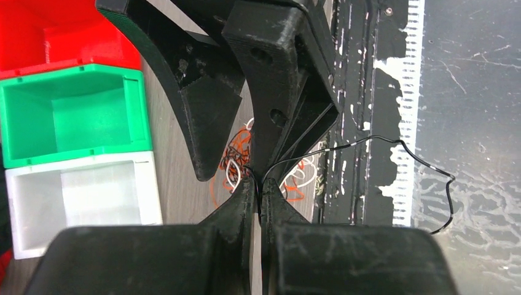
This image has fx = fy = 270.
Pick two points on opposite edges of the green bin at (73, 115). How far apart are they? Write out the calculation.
Actual span: about 11.9 cm
Edge pixels: (67, 69), (78, 157)
Span in pixels = sqrt((78 - 67)^2 + (157 - 69)^2) = 89 px
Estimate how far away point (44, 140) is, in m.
0.404
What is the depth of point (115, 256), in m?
0.032
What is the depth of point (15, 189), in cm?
35.0
